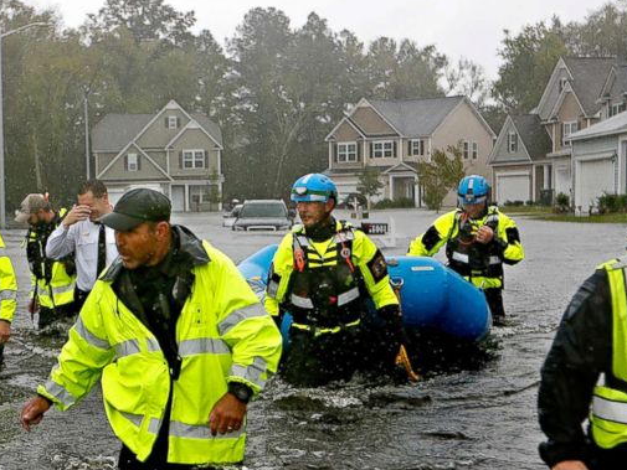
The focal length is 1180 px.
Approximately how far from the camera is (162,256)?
5.27 metres

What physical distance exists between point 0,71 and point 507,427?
44.0m

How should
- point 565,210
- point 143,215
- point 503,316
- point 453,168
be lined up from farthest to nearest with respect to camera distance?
point 453,168 > point 565,210 > point 503,316 > point 143,215

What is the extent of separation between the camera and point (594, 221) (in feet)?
133

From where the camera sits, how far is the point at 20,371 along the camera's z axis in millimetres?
10223

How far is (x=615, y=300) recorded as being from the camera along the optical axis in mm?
4070

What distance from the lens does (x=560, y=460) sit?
13.3 feet

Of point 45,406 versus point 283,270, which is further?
point 283,270

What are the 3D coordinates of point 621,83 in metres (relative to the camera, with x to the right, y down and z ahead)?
(14.68, -7.19, 58.22)

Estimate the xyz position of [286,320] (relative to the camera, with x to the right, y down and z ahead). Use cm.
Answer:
(-22, 70, 955)

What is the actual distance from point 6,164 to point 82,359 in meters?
72.6

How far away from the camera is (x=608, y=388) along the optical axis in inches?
163

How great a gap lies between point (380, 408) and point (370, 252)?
1.17 metres

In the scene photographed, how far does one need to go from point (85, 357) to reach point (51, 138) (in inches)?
2768

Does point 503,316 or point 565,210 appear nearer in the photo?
point 503,316

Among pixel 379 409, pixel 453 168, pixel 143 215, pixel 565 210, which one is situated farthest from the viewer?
pixel 453 168

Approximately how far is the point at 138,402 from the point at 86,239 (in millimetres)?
6360

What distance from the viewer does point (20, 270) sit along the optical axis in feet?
77.0

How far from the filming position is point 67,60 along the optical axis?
71.5 m

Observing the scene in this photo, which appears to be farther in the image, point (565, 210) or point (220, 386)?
point (565, 210)

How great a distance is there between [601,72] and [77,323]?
6501 cm

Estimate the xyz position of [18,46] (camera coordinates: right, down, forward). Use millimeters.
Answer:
(-18264, -11666, 72541)

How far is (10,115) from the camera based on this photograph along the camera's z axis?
72.8m
